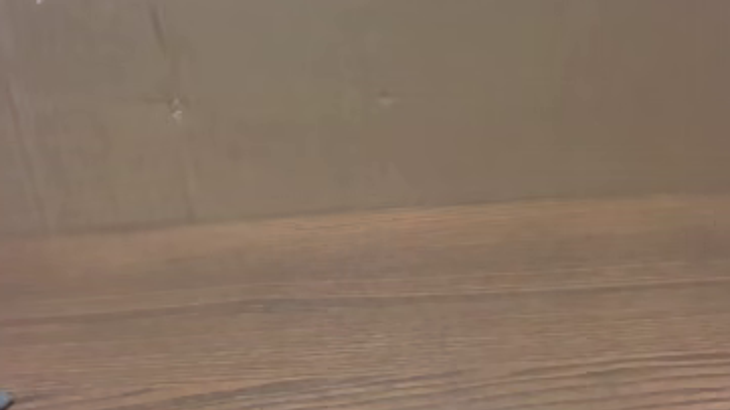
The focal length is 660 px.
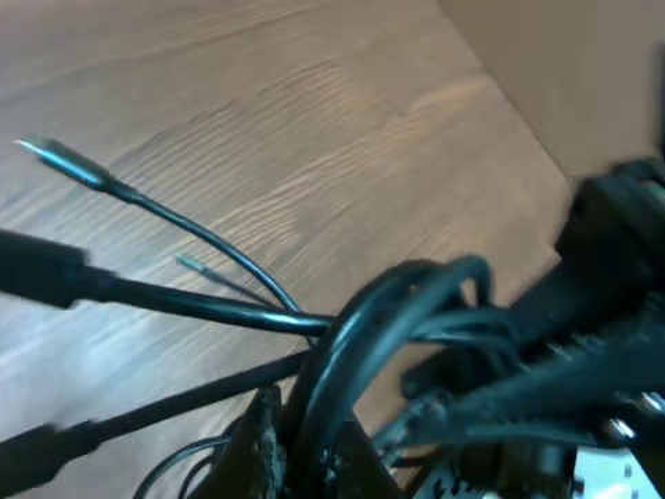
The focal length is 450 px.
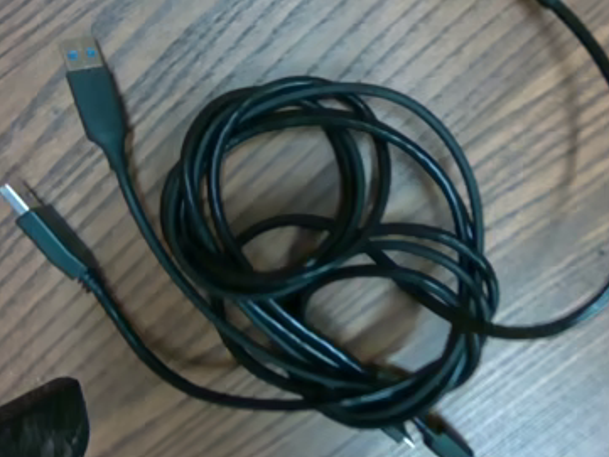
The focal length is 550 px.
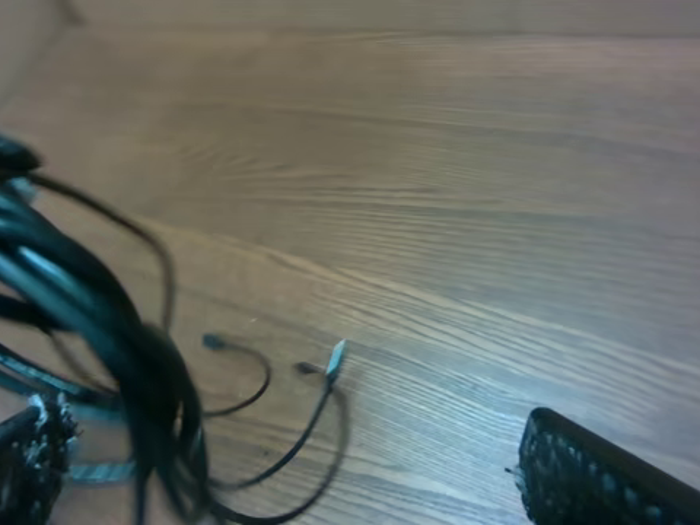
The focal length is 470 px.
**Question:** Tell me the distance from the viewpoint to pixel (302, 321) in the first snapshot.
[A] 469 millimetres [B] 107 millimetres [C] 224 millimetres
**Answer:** [A] 469 millimetres

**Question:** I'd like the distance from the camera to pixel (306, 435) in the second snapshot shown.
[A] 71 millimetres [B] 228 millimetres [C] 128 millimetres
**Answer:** [A] 71 millimetres

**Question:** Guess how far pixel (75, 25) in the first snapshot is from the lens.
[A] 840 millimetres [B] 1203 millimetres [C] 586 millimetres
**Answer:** [C] 586 millimetres

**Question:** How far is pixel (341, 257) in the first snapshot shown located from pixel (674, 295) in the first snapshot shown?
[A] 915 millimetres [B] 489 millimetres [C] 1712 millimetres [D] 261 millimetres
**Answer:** [D] 261 millimetres

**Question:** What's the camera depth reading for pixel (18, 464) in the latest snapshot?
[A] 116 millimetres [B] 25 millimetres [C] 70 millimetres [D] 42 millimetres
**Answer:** [C] 70 millimetres

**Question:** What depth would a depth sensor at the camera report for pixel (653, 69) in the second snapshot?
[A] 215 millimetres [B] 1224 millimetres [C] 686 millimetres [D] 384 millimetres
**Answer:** [C] 686 millimetres

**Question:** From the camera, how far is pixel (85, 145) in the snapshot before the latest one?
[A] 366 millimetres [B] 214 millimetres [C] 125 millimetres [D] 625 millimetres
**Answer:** [B] 214 millimetres

